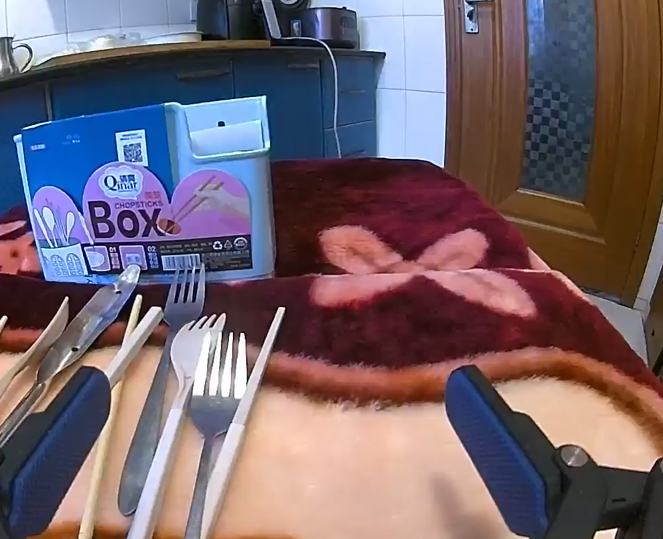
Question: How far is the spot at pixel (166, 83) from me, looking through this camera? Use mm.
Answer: About 744 mm from the camera.

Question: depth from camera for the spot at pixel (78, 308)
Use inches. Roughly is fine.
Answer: That's 9 in.

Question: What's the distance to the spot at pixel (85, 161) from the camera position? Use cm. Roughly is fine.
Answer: I'd estimate 22 cm.

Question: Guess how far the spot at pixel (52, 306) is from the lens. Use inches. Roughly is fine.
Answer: About 9 in.

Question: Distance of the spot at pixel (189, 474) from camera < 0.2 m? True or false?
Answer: true

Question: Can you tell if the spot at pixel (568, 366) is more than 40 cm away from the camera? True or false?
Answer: false

